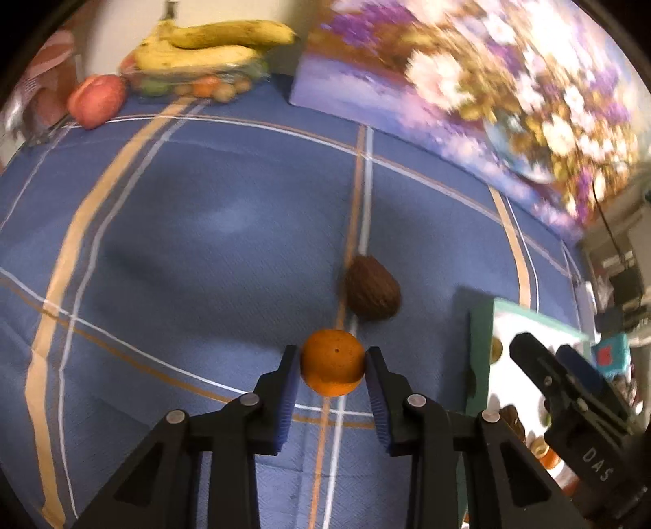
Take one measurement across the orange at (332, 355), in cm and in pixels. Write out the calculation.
Physical size ≈ 3.6 cm
Edge pixels: (332, 328), (332, 397)
Size in pixels = 397 − 328 = 69 px
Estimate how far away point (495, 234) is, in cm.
24.0
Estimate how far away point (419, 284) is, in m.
0.186
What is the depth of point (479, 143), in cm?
24.2
